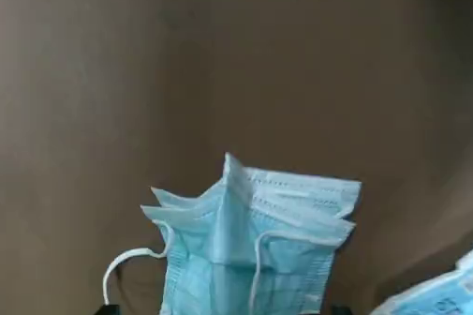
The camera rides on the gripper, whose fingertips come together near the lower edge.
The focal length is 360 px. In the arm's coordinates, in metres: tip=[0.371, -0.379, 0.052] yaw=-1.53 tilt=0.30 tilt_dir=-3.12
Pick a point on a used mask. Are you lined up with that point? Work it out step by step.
Used mask: at (243, 262)
Where the gripper would land: (232, 261)
Gap right in the image ~ 0.005 m
Gap up in the image ~ -0.002 m
Image right, in the arm's axes = (cos(yaw), sin(yaw)) = (cos(-1.53), sin(-1.53)) = (0.041, -0.999)
Image up, in the arm's axes = (-sin(yaw), cos(yaw)) = (0.999, 0.041)
Move = gap right * image right + gap up * image up = 0.005 * (0.041, -0.999) + (-0.002) * (0.999, 0.041) = (-0.002, -0.005) m
New position = tip + move = (0.371, -0.379) + (-0.002, -0.005) = (0.369, -0.384) m
Length of the move = sqrt((-0.002)**2 + (-0.005)**2) = 0.005 m
Lined up (within 0.02 m)? 0.005 < 0.02, so yes
